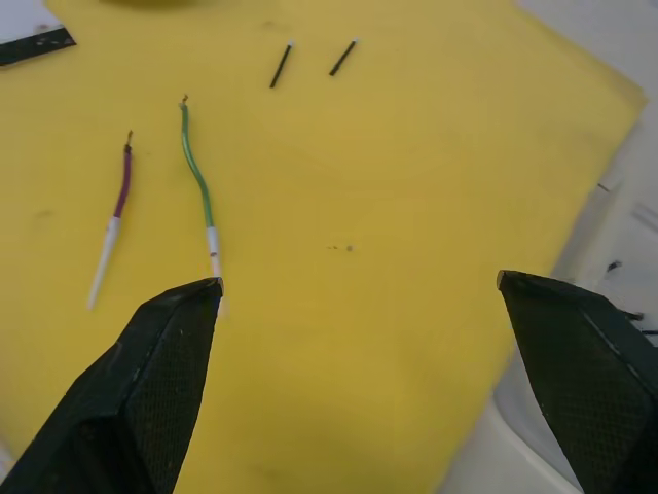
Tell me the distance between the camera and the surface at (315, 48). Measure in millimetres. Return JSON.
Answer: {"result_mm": 284}
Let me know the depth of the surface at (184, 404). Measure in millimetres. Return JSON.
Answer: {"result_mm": 76}
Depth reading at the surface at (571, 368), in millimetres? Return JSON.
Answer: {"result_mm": 74}
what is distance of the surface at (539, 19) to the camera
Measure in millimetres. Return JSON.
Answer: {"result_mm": 374}
